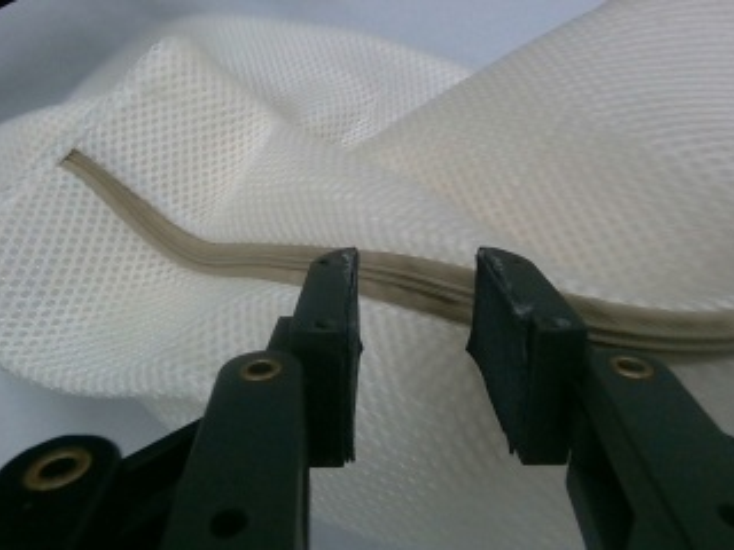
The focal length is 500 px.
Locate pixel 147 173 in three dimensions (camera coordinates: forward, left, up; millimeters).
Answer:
(182, 79, 37)

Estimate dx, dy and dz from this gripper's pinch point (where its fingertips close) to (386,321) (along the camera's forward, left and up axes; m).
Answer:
(0.005, 0.009, -0.005)

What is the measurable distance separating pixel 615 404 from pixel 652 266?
69mm

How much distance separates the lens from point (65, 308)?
6.37 inches

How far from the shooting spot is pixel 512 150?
0.519 feet

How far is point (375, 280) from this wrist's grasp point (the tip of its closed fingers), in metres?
0.017

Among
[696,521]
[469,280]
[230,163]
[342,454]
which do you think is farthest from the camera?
[230,163]

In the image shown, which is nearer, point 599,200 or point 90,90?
point 599,200

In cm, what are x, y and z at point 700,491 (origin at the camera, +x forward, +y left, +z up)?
(4.9, -3.4, -2.2)

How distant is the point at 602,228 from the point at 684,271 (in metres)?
0.022

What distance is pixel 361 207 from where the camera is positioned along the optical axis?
0.141 meters

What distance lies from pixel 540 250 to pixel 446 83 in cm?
16.7

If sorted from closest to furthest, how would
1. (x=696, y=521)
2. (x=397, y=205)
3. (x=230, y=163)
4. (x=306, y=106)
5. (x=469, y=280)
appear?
(x=696, y=521), (x=469, y=280), (x=397, y=205), (x=230, y=163), (x=306, y=106)

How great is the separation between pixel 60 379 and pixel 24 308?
27 millimetres

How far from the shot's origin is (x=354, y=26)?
33.0cm

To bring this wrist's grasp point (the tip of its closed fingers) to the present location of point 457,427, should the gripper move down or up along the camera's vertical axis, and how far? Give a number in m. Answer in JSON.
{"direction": "down", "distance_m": 0.028}

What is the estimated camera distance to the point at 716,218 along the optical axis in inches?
4.49

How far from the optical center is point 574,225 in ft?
0.431

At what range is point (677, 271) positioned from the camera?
0.113 meters

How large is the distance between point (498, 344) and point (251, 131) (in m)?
0.140

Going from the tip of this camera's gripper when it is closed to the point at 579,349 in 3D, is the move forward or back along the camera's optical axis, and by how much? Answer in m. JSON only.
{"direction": "back", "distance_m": 0.039}

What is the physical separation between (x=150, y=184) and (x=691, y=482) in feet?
0.594

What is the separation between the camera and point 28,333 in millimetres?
158

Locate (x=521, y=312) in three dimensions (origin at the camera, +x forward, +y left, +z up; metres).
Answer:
(0.076, -0.024, -0.006)

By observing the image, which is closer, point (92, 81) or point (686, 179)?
point (686, 179)

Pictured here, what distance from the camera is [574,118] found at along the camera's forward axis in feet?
0.492

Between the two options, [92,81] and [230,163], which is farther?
[92,81]
